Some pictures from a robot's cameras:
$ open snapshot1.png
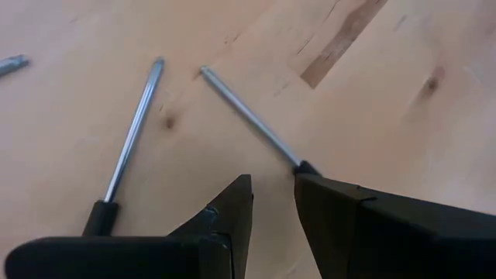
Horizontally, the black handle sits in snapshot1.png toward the left.
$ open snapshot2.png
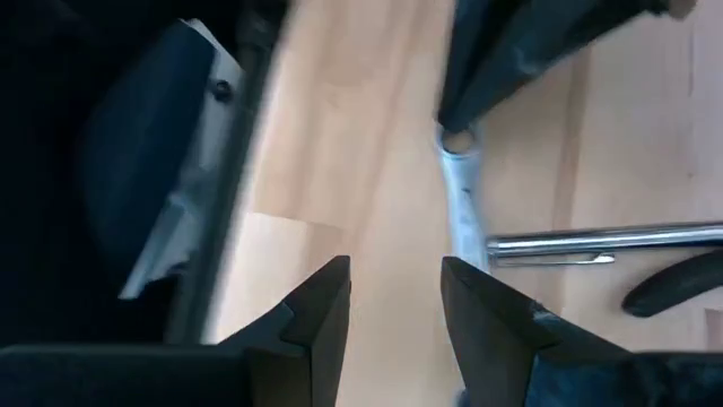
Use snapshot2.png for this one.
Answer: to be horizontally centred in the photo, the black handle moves left.
